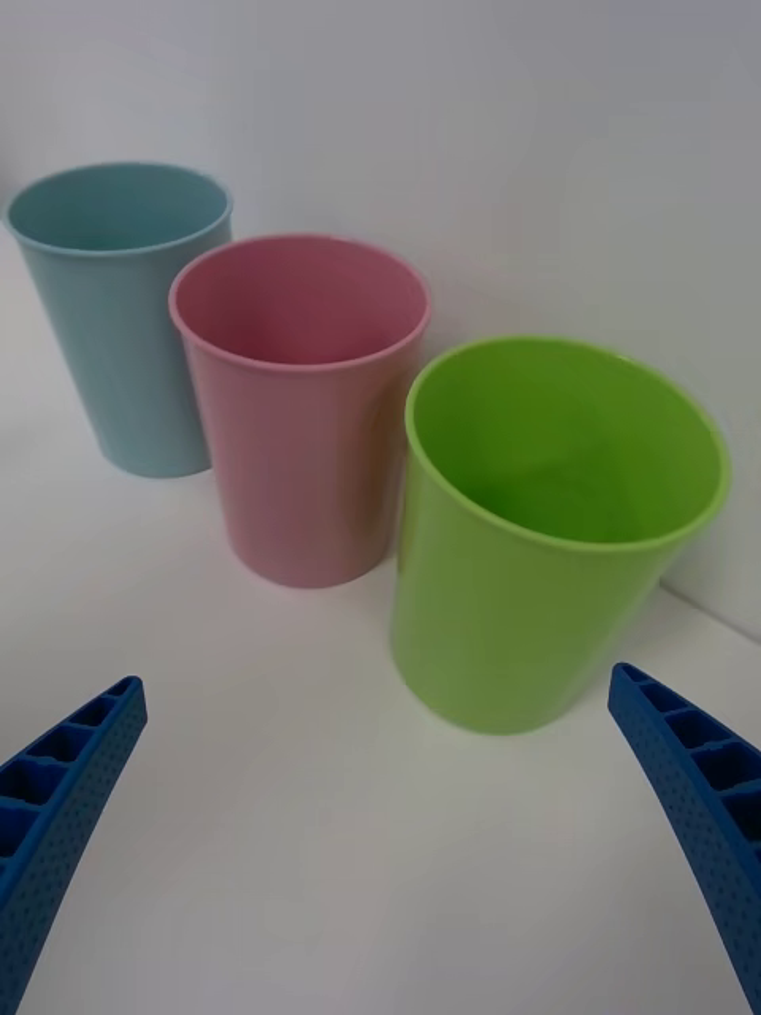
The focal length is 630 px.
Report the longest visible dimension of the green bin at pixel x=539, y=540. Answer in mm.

257 millimetres

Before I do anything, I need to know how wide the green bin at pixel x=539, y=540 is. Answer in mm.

142 millimetres

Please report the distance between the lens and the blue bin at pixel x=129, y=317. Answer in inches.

17.9 inches

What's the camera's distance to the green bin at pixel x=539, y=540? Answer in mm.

267 millimetres

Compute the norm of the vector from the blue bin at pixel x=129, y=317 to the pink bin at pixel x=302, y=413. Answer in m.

0.178 metres

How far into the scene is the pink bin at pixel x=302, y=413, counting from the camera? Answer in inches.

14.8 inches

